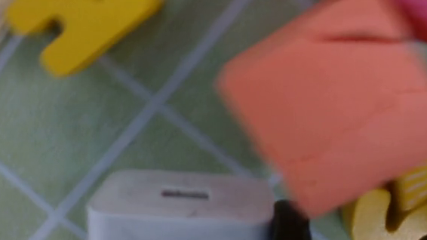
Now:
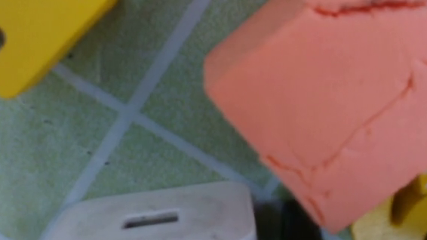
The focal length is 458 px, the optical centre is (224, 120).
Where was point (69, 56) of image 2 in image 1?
[112, 51]
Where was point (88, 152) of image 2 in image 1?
[116, 132]
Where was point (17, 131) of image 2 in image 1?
[61, 106]
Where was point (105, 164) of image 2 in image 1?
[130, 143]
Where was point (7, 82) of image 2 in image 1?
[62, 64]
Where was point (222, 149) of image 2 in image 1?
[228, 144]
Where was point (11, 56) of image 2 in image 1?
[68, 44]
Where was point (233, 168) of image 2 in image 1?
[235, 162]
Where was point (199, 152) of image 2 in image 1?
[208, 144]
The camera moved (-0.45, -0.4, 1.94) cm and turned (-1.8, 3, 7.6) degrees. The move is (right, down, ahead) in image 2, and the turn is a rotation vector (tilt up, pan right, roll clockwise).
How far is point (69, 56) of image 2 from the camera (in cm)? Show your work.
Match in image 1: (112, 51)
Lens distortion: small
With the camera's turn undone = (112, 51) rotated by (1.8, -3, -7.6) degrees = (76, 52)
Parallax in x = 76 - 69 = 7 px, too small to triangulate
Depth ≈ 10.6 cm
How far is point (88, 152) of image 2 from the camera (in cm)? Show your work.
Match in image 1: (116, 132)
Lens distortion: small
With the camera's turn undone = (116, 132) rotated by (1.8, -3, -7.6) degrees = (92, 134)
Parallax in y = 134 - 152 = -18 px
Pixels from centre = 134 - 120 = 14 px
Depth = (focal length * move down - pixels from centre * move ahead) / parallax = (458 * (-0.4) - 14 * 1.94) / (-18) = (-183.2 - 27.16) / (-18) = -210.36 / (-18) = 11.7 cm
